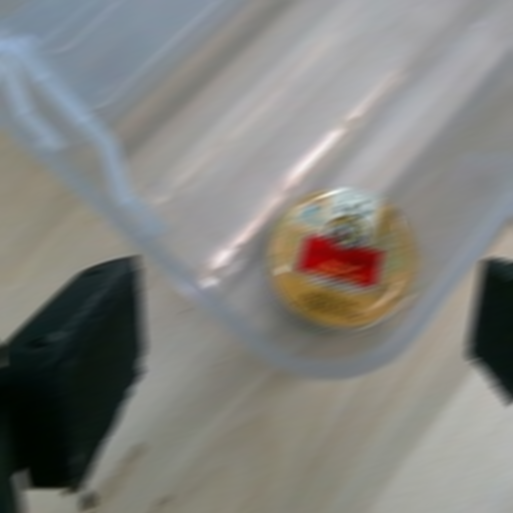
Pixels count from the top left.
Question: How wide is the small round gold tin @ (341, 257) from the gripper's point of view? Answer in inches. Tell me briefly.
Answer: Roughly 2.7 inches.

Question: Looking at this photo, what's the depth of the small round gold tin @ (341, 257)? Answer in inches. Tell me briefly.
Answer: Approximately 8.7 inches.

